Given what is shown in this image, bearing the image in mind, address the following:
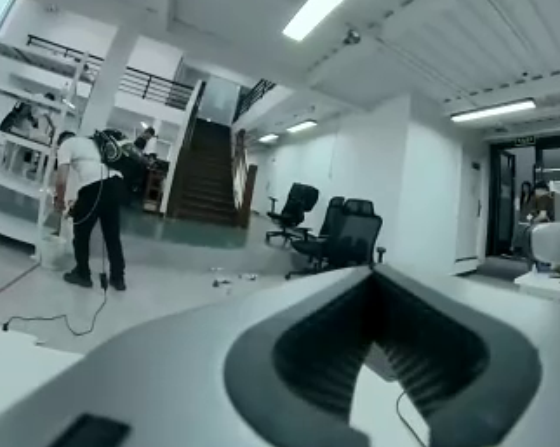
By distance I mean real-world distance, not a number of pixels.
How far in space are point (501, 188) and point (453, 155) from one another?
1602 millimetres

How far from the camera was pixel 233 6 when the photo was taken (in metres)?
2.226

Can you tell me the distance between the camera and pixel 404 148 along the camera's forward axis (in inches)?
126.92

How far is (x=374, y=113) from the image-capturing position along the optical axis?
12.282 ft

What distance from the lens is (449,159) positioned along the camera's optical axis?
11.756ft

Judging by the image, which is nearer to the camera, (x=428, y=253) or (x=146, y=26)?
(x=146, y=26)

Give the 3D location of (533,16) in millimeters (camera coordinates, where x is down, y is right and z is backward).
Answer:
(-1690, 2112, -1050)

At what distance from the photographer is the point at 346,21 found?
6.741 feet

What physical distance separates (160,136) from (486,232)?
801.4cm

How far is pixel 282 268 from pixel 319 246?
2.921 feet

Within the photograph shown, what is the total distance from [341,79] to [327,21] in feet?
4.201

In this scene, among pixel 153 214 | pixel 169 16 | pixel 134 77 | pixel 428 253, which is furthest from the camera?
pixel 134 77

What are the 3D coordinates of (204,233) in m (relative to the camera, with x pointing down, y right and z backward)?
(0.193, -1.237, -4.638)

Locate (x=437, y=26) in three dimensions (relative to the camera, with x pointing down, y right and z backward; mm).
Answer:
(-1841, 1418, -1694)

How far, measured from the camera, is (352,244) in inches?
111.03

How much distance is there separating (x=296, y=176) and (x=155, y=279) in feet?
11.630

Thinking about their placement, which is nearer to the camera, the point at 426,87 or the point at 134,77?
the point at 426,87

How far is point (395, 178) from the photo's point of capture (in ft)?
11.068

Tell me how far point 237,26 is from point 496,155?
5.147 m

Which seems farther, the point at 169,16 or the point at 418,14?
the point at 169,16

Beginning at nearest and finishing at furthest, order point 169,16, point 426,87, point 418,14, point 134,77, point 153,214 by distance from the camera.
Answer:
point 418,14, point 169,16, point 426,87, point 153,214, point 134,77

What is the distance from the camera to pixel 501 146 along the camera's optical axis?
377.2 centimetres

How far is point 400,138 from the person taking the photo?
3.287m
